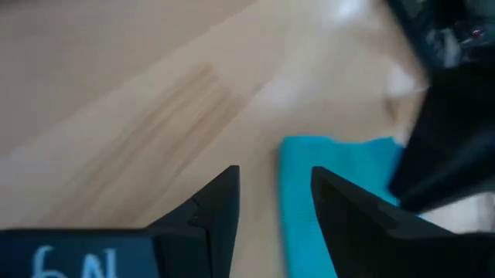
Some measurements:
Question: What forward advance puts the fingertips level with the teal towel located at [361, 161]?
[A] 7.7 cm
[B] 14.2 cm
[C] 49.3 cm
[D] 26.5 cm
Answer: A

Question: Side offset from my fingertips to the teal towel?
[A] left: 7.6 cm
[B] right: 7.6 cm
Answer: B

